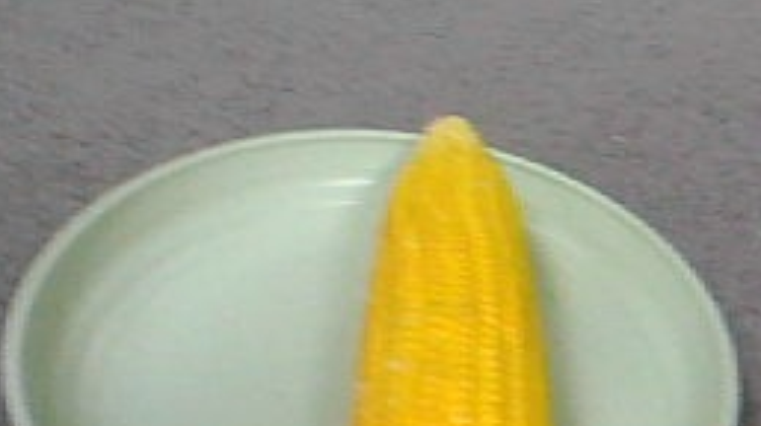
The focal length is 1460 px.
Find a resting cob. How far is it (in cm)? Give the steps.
Position in the image: (454, 386)
Edge pixels: (359, 363), (546, 363)
Apparent size = 546 - 359 = 187 px
True size ~ 4.8 cm
Distance from the camera = focal length * true size / apparent size = 1460 * 4.8 / 187 = 37.5 cm
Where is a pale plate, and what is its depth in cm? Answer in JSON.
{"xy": [185, 323], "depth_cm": 40.2}
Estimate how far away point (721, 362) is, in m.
0.40
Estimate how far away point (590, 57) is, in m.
0.57
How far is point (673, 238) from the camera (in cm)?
47.8
